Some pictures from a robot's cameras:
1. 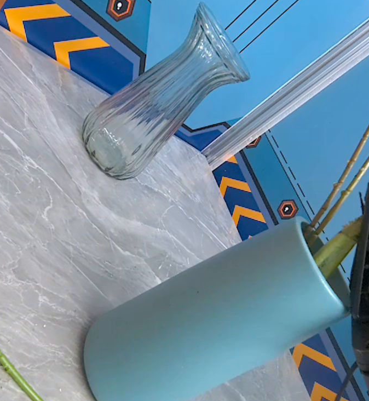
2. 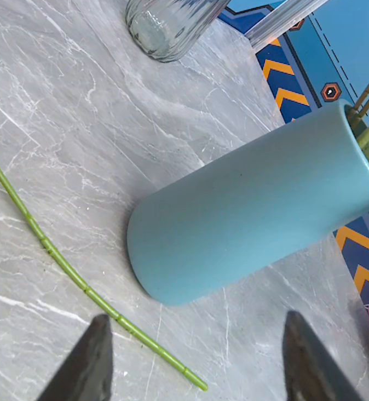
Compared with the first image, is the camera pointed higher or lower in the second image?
lower
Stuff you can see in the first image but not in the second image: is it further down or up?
up
